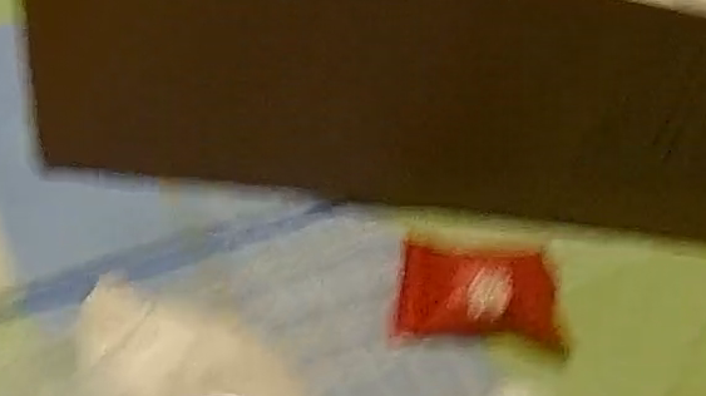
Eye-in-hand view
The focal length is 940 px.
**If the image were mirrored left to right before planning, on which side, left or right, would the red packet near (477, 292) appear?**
Left.

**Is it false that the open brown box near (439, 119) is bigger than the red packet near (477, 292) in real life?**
No.

